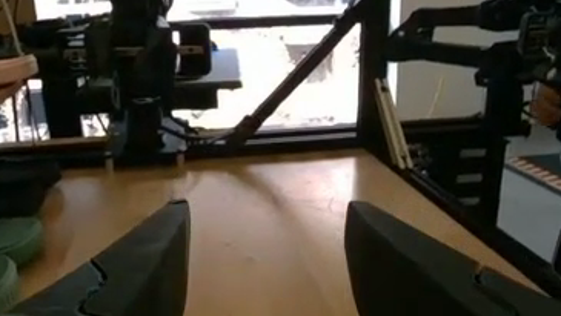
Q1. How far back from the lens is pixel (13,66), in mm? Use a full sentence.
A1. The camera is separated from pixel (13,66) by 581 millimeters.

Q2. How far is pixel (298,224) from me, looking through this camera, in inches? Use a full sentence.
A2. Seen from the camera, pixel (298,224) lies at a depth of 22.0 inches.

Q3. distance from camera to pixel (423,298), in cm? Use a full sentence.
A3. Pixel (423,298) lies at roughly 7.6 centimeters from the camera.

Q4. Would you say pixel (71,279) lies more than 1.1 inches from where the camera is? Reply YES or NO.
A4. YES

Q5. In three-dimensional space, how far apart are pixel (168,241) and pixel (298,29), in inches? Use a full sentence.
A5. The vector from pixel (168,241) to pixel (298,29) has a length of 117.0 inches.

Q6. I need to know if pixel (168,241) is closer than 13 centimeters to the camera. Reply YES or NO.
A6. YES

